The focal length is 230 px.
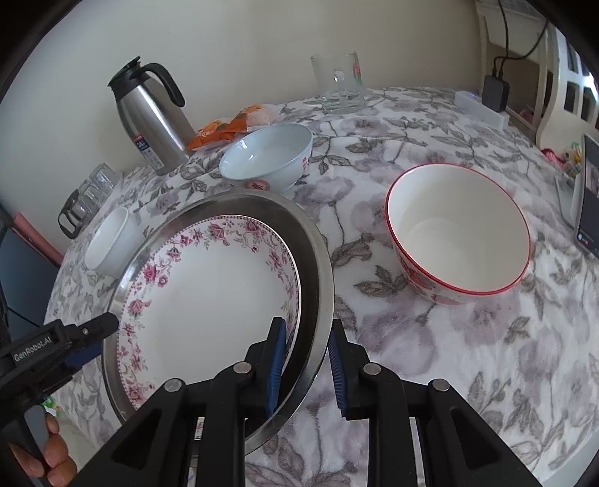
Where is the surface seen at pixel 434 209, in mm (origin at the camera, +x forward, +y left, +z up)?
(180, -118, 49)

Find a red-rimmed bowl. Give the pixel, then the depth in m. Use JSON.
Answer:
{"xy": [459, 232], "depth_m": 0.178}

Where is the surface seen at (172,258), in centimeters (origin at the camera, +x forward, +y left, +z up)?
(20.1, 12.9, 0.6)

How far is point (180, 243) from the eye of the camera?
0.659ft

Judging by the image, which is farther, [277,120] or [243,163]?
[277,120]

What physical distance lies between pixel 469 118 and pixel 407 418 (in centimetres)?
46.4

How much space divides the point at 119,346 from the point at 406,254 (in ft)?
0.780

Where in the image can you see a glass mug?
(339, 82)

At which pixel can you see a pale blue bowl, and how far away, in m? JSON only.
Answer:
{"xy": [268, 157], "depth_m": 0.266}

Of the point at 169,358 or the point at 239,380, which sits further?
the point at 169,358

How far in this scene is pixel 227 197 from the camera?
199 millimetres

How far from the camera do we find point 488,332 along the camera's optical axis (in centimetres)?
13.4

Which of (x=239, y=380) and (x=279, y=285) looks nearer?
(x=239, y=380)

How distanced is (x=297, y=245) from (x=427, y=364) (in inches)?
5.04

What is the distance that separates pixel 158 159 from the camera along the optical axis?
377mm

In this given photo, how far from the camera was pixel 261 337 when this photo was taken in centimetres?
15.3

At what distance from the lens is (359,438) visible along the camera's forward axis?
0.124 metres

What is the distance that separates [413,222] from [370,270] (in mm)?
59

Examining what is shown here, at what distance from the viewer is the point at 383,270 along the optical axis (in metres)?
0.186

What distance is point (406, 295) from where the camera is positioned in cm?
17.1

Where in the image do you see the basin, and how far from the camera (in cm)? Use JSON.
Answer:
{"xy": [318, 255], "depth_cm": 13.3}
